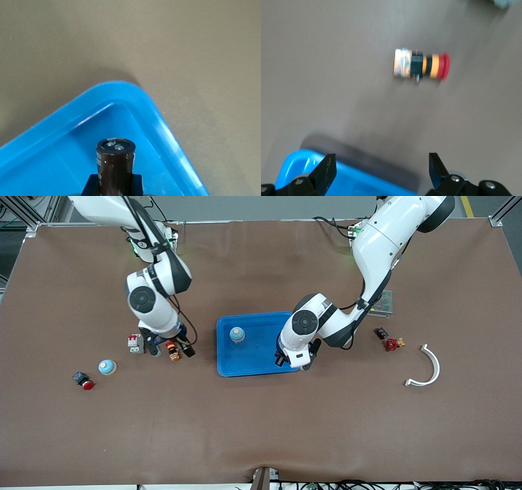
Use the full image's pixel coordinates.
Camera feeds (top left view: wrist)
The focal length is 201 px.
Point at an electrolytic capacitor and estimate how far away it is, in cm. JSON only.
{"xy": [115, 180], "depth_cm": 14.2}
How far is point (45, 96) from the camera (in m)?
0.194
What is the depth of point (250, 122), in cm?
20.1
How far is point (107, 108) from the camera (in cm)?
19.2
